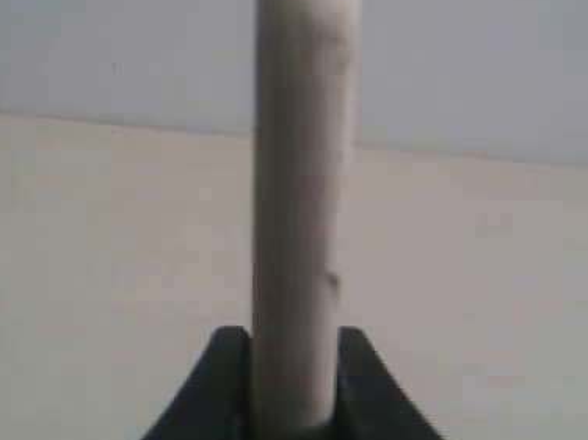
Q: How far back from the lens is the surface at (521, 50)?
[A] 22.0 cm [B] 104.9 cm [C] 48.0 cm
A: C
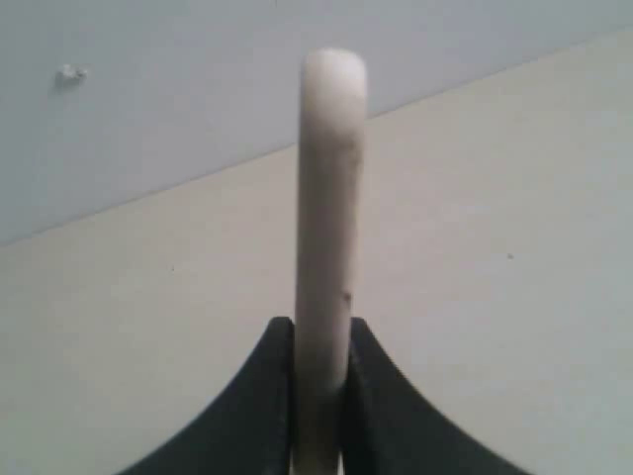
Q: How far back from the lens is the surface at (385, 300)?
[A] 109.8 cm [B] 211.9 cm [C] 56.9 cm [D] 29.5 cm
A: D
